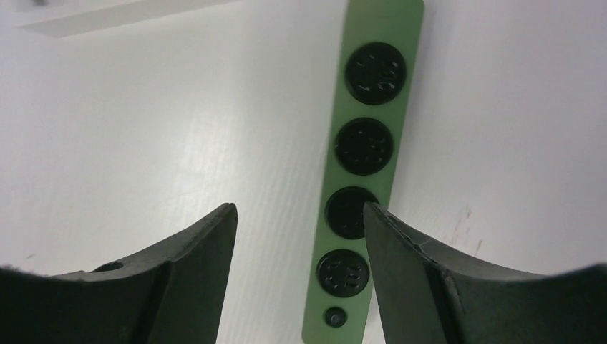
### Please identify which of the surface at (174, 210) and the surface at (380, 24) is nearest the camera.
The surface at (380, 24)

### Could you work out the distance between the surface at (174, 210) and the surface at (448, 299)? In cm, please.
23.2 centimeters

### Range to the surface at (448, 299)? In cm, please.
6.3 centimeters

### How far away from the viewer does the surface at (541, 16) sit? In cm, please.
19.9 centimeters

